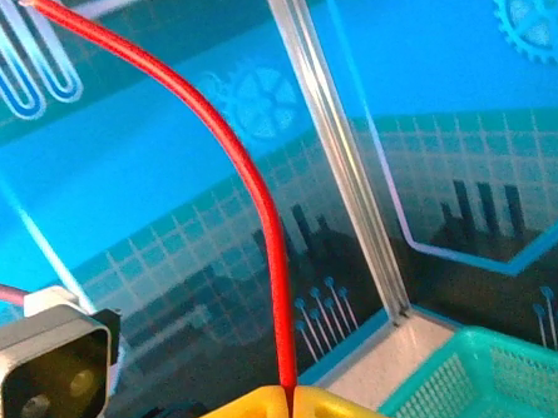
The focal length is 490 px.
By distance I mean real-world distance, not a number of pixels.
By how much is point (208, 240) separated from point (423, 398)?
402 millimetres

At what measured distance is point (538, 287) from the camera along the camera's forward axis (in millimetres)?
696

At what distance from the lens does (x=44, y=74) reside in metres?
0.66

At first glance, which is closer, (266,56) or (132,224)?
(132,224)

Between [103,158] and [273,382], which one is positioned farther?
[273,382]

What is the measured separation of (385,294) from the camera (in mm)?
1001

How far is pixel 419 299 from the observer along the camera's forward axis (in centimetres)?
97.4

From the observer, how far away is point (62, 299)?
18.9 centimetres

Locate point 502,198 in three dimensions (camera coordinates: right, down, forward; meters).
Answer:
(0.309, -0.014, 0.675)

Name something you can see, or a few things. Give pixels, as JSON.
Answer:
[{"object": "red cable", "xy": [270, 215]}]

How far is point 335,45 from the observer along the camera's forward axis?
0.80 meters

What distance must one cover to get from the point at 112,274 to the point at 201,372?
0.23 meters

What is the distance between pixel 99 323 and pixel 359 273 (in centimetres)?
83.1

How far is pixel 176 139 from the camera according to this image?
755mm

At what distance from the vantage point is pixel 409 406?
0.65m

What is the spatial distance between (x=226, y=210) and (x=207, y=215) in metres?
0.03

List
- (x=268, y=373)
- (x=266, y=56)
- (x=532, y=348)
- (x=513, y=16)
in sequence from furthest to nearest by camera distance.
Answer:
1. (x=268, y=373)
2. (x=266, y=56)
3. (x=532, y=348)
4. (x=513, y=16)

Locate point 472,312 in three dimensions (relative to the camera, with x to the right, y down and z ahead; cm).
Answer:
(34.1, 18.3, 85.3)
